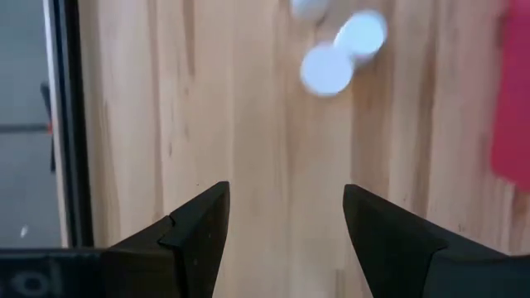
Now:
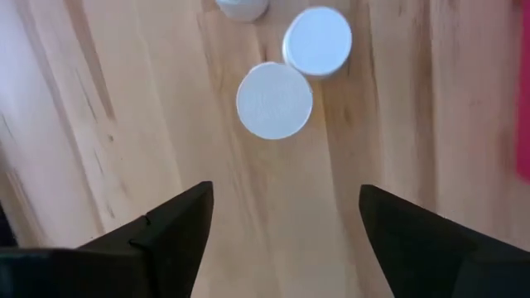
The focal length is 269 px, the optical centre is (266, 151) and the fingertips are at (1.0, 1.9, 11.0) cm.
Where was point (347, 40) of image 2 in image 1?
[382, 35]
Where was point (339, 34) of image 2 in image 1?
[376, 32]
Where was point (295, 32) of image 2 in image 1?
[346, 29]
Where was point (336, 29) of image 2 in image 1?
[376, 27]
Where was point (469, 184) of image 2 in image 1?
[455, 175]
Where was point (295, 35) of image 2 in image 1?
[345, 31]
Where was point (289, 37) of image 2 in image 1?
[341, 32]
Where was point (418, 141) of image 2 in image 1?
[418, 132]
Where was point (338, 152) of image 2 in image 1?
[358, 130]
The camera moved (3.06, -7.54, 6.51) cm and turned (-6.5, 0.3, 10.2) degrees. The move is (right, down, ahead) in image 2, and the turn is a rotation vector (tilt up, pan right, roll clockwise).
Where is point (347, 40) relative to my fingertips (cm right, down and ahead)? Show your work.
Match in image 1: (382, 35)
Lens distortion: small
Without the rotation = (382, 35) rotated by (6.5, -0.3, -10.2) degrees = (361, -23)
Disparity in y = -23 - 40 = -63 px
Pixels from centre = -23 - 151 = -174 px
Depth = (focal length * move down - pixels from centre * move ahead) / disparity = (269 * (-7.54) - (-174) * 6.51) / (-63) = (-2028.26 - (-1132.74)) / (-63) = -895.52 / (-63) = 14.2 cm
Right of the camera = (x - centre x) * depth / focal length = (347 - 266) * 14.2 / 269 = 4.3 cm
Down from the camera = (y - centre y) * depth / focal length = (40 - 151) * 14.2 / 269 = -5.9 cm
Offset = (right, down, depth) - fingertips = (4.3, -5.9, 14.2) - (1.0, 1.9, 11.0) = (3.3, -7.8, 3.2) cm
Between the fingers? no
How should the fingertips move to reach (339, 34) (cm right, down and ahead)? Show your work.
Match in image 1: (376, 32)
Lens distortion: small
Without the rotation = (376, 32) rotated by (6.5, -0.3, -10.2) degrees = (354, -25)
Disparity in y = -25 - 34 = -59 px
Pixels from centre = -25 - 151 = -176 px
Depth = (focal length * move down - pixels from centre * move ahead) / disparity = (269 * (-7.54) - (-176) * 6.51) / (-59) = (-2028.26 - (-1145.76)) / (-59) = -882.5 / (-59) = 15.0 cm
Right of the camera = (x - centre x) * depth / focal length = (339 - 266) * 15.0 / 269 = 4.1 cm
Down from the camera = (y - centre y) * depth / focal length = (34 - 151) * 15.0 / 269 = -6.5 cm
Offset = (right, down, depth) - fingertips = (4.1, -6.5, 15.0) - (1.0, 1.9, 11.0) = (3.1, -8.4, 4.0) cm
Between the fingers? no
